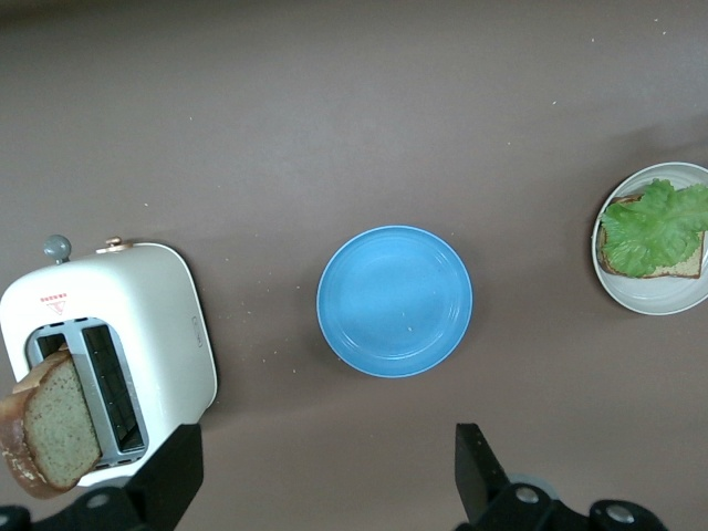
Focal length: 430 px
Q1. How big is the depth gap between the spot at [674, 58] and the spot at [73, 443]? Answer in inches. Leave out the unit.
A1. 6.1

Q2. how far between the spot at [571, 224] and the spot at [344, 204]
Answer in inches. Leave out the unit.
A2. 11.8

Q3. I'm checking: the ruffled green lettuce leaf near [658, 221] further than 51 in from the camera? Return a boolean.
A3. False

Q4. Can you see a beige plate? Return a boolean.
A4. True

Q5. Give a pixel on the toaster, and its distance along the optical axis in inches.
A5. [122, 321], 15.5 in

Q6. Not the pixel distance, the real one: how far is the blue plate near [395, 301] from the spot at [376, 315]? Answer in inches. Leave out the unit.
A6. 1.2

